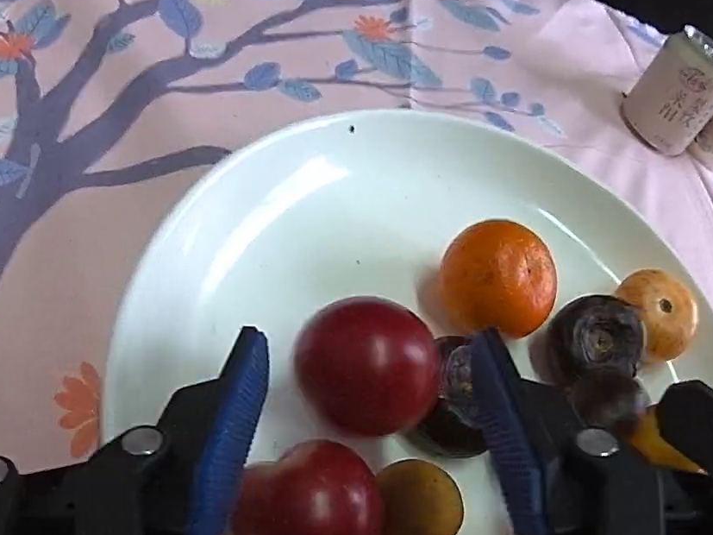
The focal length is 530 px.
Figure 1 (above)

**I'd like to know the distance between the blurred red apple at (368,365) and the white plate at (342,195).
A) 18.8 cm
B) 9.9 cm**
B

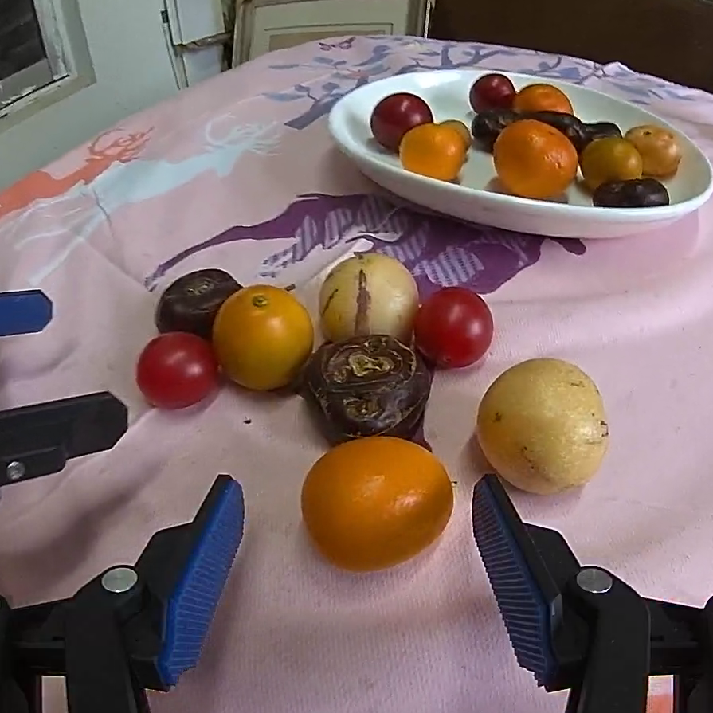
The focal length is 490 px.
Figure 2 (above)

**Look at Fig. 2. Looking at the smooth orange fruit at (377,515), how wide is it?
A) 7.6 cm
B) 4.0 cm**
B

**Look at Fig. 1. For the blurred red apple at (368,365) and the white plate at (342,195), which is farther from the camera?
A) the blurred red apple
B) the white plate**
B

